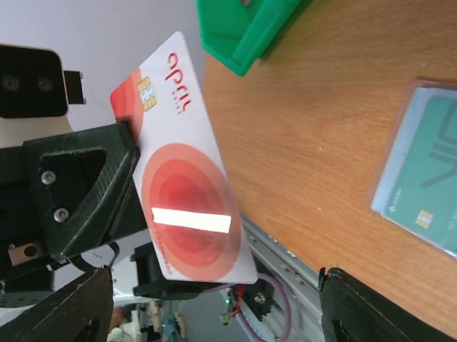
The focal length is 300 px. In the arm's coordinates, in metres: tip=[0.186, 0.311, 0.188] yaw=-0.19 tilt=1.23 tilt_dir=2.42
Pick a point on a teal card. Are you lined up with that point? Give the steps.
Teal card: at (434, 173)
Going straight down, the gripper lands at: (237, 280)
Offset right in the image: about -0.030 m (measured in the arm's xy plane; from this camera angle, the point appears right of the landing spot)
Offset up in the image: about 0.041 m
Image right, in the arm's axes = (cos(yaw), sin(yaw)) = (cos(-0.19), sin(-0.19)) = (0.982, -0.189)
Image up, in the arm's axes = (-sin(yaw), cos(yaw)) = (0.189, 0.982)
Move = offset right * image right + offset up * image up = -0.030 * (0.982, -0.189) + 0.041 * (0.189, 0.982) = (-0.022, 0.046) m
Target = tip + move = (0.186, 0.311) + (-0.022, 0.046) = (0.164, 0.357) m
Length of the move = sqrt((-0.022)^2 + 0.046^2) = 0.051 m
Lined up (within 0.02 m)? 0.051 >= 0.02, so no
